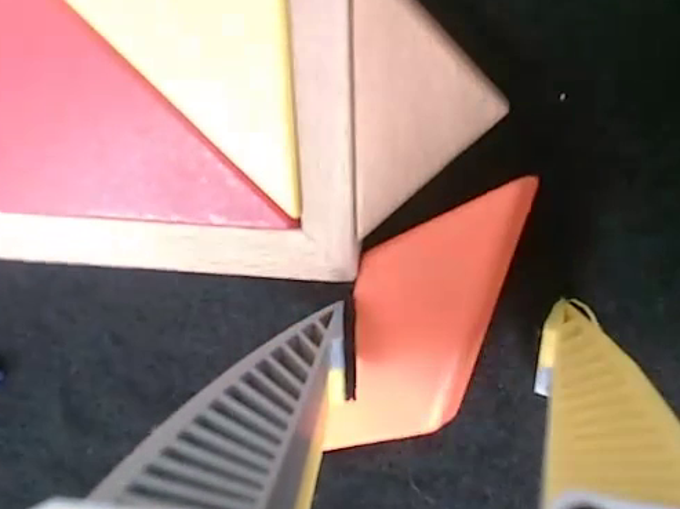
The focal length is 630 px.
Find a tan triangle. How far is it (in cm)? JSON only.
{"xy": [406, 90], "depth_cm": 10.4}
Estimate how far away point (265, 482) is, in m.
0.081
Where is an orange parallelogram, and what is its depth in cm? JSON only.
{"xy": [433, 304], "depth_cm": 11.8}
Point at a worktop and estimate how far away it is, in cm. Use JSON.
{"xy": [675, 111], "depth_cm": 10.2}
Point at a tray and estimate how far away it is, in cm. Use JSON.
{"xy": [319, 111], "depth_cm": 10.7}
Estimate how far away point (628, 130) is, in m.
0.104
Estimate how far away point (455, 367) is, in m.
0.122
